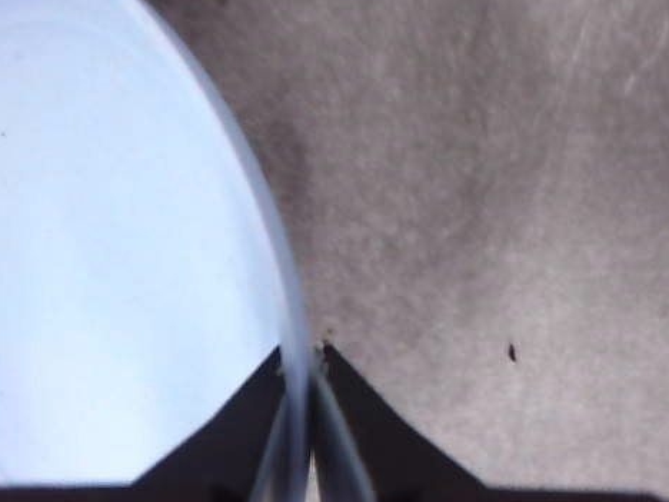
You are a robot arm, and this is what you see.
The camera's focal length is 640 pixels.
Question: between point column 53, row 303 and point column 349, row 496 which is further from camera
Answer: That's point column 53, row 303.

Question: between the plate @ column 52, row 225 and point column 373, row 489 which is further from camera
Answer: That's the plate @ column 52, row 225.

Question: between point column 183, row 125 and point column 60, row 166 which is further from camera
Answer: That's point column 60, row 166.

Question: between point column 238, row 92 and point column 32, row 223 which is further from camera
Answer: That's point column 238, row 92.

Question: how far between the plate @ column 52, row 225 and point column 373, row 489
Answer: 14.1 centimeters

